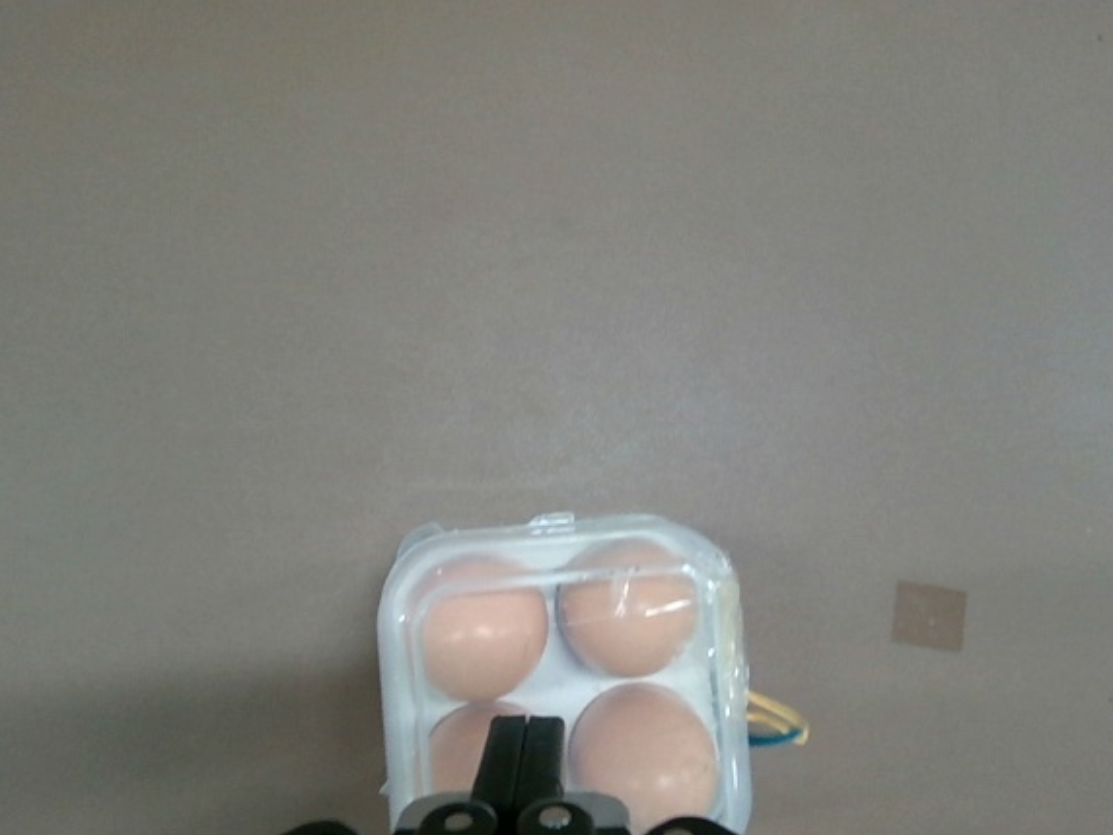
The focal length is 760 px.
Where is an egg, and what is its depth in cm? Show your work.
Location: (639, 748)
Edges: (586, 708), (709, 808)
Size in the image = sqrt((709 - 586)**2 + (808 - 708)**2) = 159 px
Actual size ~ 4.4 cm
Depth = focal length * actual size / size in the image = 760 * 4.4 / 159 = 21.0 cm
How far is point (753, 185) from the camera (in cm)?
28.6
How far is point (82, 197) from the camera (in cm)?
24.7
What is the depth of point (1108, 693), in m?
0.290
